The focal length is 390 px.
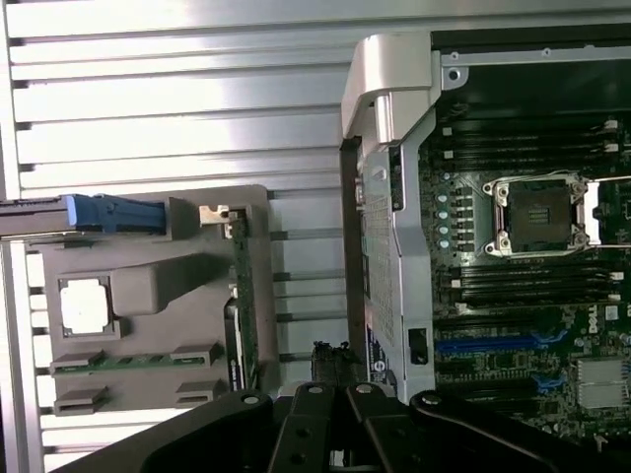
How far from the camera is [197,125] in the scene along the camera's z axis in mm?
373

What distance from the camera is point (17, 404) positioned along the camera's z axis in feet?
1.25

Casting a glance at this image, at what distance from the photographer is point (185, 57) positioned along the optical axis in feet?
1.22

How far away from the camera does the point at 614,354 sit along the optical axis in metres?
0.36

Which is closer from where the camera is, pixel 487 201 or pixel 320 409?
pixel 320 409

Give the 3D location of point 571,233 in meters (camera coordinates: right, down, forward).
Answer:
(0.237, -0.007, 0.355)

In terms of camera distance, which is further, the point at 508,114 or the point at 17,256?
the point at 17,256

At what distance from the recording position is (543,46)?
206 millimetres

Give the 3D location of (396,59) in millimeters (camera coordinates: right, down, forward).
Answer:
(43, -96, 204)

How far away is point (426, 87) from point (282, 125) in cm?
19.3

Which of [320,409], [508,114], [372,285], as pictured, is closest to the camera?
[320,409]

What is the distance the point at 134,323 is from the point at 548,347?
1.294ft

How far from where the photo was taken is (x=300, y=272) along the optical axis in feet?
1.24

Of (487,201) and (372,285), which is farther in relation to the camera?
(487,201)

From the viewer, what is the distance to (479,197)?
14.02 inches

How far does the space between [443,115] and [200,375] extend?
328mm

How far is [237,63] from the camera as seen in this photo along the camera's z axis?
1.216ft

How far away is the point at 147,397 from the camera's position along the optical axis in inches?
14.78

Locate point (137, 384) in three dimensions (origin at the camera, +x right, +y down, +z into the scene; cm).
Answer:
(-17.2, 14.0, 37.5)

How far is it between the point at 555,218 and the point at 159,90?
0.39 metres

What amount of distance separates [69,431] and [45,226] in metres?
0.27

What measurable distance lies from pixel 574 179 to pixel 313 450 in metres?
0.38

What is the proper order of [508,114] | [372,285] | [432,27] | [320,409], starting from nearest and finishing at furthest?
[320,409], [372,285], [508,114], [432,27]
